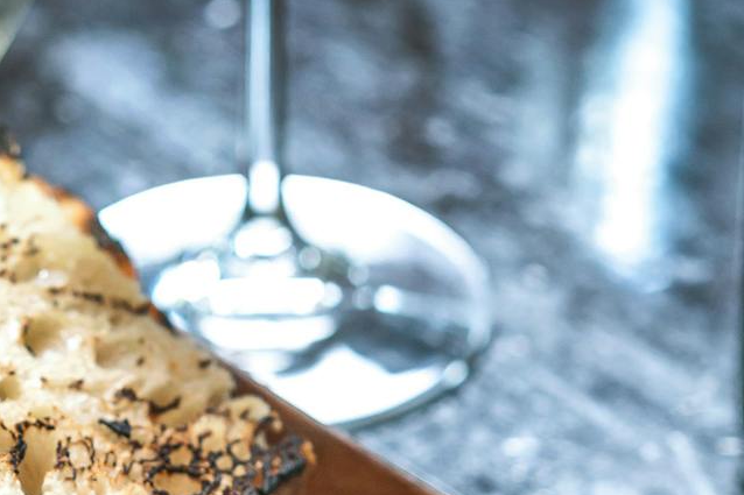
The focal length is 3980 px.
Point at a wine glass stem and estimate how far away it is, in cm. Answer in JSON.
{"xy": [265, 35], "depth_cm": 76.0}
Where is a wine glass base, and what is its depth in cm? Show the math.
Position in the image: (313, 310)
Endpoints: (104, 221), (485, 344)
Apparent span = √((485 − 104)² + (344 − 221)²) = 400 px
Physical span ≈ 7.7 cm
Depth = focal length × physical span ÷ apparent span = 3980 × 7.7 ÷ 400 = 76.6 cm
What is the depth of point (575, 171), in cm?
81.4
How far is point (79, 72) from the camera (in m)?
0.851
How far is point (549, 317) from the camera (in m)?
0.768
